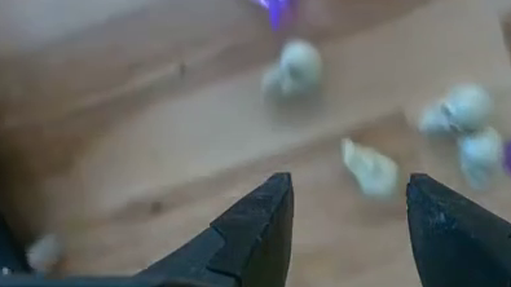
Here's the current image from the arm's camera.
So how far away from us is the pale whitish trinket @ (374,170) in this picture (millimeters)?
157 mm
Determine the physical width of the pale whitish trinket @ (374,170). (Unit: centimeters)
1.5 cm
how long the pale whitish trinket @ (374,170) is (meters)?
0.024 m
